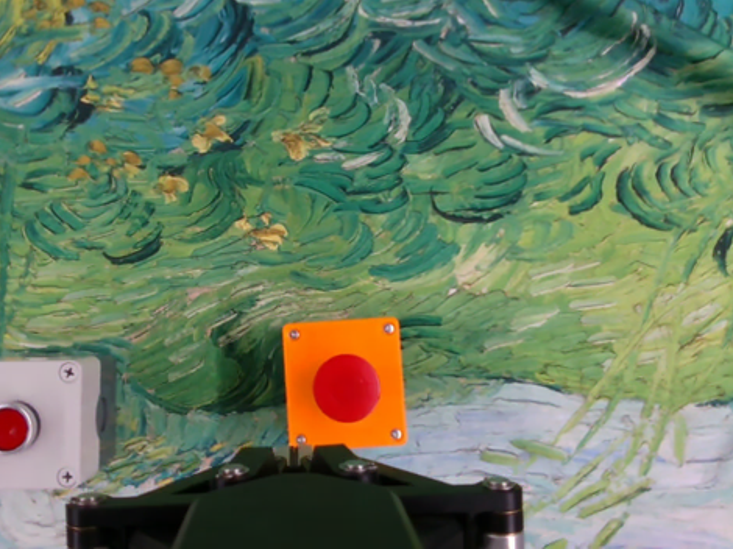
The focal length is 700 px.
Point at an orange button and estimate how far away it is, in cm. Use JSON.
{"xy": [343, 384], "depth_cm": 41.0}
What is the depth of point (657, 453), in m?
0.489
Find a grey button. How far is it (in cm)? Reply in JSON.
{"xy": [25, 425], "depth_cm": 40.1}
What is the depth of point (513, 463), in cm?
49.0
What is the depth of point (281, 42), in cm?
50.9
